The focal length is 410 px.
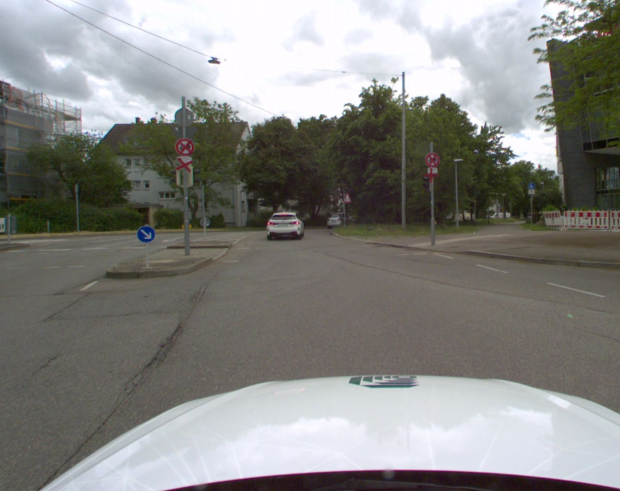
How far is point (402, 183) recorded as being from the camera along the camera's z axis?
25.8 metres

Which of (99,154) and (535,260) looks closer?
(535,260)

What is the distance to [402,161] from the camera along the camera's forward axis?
83.9ft

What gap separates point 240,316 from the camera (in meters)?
6.46

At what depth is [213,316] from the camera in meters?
6.45

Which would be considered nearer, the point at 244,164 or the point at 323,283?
the point at 323,283

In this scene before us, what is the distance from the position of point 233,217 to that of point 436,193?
34982mm

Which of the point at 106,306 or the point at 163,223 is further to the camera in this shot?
the point at 163,223

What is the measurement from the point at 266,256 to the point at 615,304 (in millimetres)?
10494

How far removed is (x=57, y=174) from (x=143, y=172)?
18447mm

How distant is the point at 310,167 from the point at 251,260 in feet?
98.0

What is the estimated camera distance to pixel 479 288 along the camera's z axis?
24.4 feet

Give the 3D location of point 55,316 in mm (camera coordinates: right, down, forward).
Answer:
(-3717, 1016, 7036)

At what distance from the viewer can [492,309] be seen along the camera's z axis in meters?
5.82

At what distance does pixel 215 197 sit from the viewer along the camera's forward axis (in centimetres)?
5520

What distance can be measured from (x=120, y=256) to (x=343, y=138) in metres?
19.5

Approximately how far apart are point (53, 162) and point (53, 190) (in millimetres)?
3026

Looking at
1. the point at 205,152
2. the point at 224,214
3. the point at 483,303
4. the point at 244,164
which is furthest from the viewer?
the point at 224,214

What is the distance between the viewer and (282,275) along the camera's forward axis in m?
10.1

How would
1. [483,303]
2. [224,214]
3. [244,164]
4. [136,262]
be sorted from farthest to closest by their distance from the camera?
[224,214] > [244,164] > [136,262] > [483,303]

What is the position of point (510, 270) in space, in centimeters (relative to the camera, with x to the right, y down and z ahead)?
(489, 63, 946)

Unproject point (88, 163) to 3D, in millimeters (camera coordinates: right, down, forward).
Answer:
(-17258, -6609, 36229)

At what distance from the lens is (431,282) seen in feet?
27.4
